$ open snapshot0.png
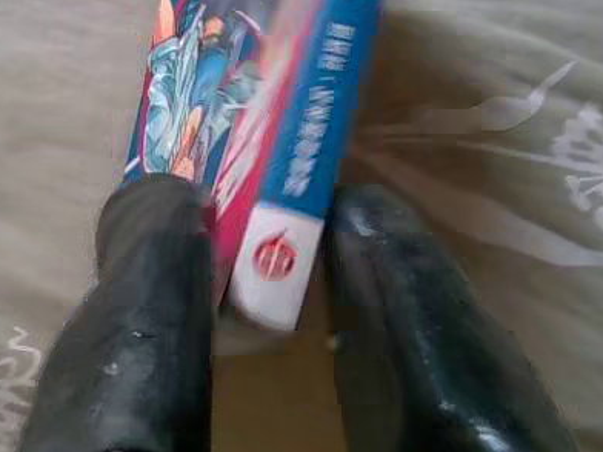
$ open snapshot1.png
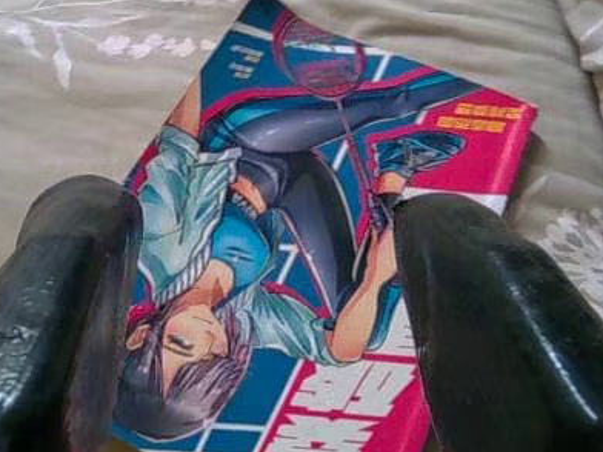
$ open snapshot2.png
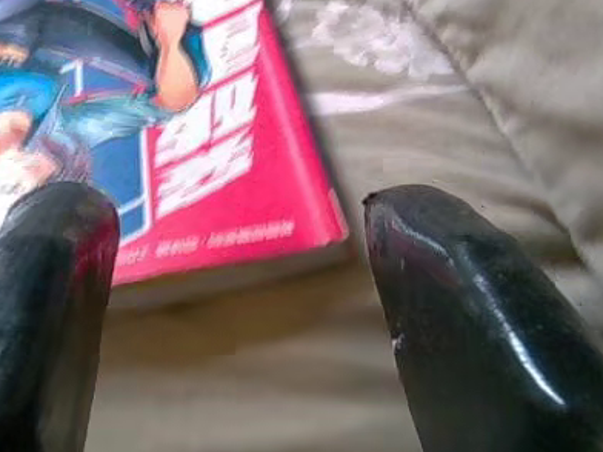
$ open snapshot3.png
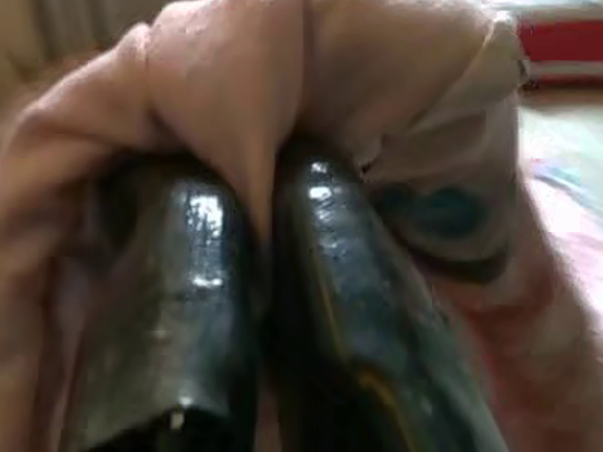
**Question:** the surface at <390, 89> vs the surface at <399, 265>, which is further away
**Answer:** the surface at <390, 89>

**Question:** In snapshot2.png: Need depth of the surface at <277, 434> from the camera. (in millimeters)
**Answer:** 156 millimeters

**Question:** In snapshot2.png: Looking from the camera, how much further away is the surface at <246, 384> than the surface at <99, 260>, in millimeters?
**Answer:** 80 millimeters

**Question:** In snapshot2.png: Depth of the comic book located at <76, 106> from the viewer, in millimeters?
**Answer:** 199 millimeters

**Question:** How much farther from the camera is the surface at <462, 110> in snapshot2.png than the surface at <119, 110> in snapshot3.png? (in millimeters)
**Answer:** 127 millimeters

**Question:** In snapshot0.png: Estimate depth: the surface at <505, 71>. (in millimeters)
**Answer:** 253 millimeters

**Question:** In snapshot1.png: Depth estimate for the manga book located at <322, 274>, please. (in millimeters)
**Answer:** 256 millimeters

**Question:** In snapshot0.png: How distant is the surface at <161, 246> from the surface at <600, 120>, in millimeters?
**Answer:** 228 millimeters

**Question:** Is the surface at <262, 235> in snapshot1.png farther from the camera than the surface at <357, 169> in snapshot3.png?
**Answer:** yes

